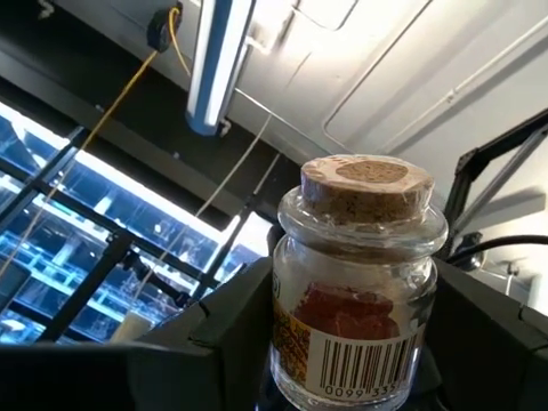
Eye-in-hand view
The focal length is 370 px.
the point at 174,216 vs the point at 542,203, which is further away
point at 174,216
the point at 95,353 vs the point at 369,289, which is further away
point at 369,289
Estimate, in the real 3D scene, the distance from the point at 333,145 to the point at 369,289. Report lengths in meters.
3.07
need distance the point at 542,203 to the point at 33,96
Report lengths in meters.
3.86
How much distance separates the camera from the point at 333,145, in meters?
3.07
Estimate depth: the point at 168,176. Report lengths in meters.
3.16
